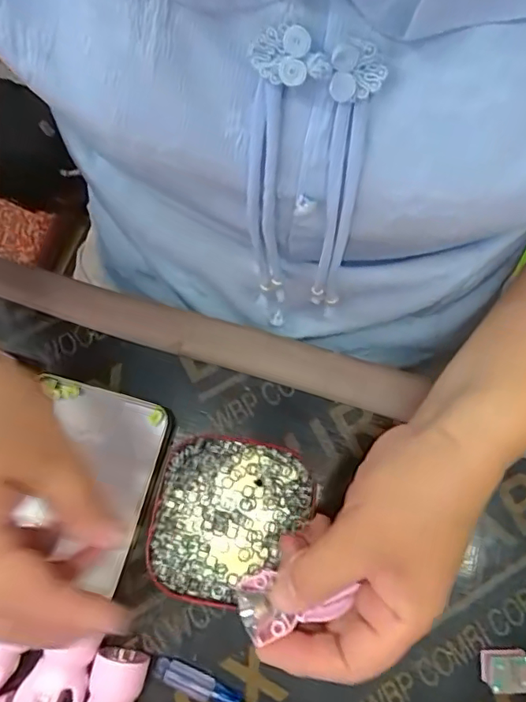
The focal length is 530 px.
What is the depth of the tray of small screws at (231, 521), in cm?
33.5
